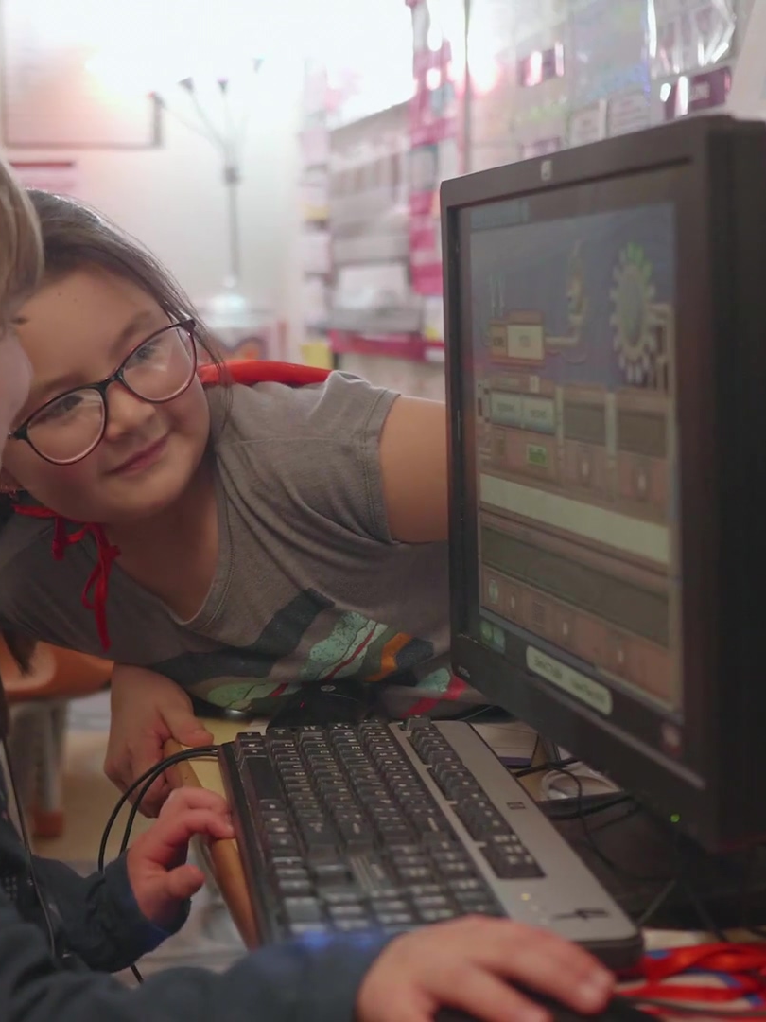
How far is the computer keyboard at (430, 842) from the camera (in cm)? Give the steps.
Opposite edges: (250, 900), (639, 929)
Real span: about 20.3 cm
Apparent span = sqrt((639 - 250)^2 + (929 - 900)^2) = 390 px
Focal length: about 1500 px
Distance = focal length * real span / apparent span = 1500 * 20.3 / 390 = 78.1 cm
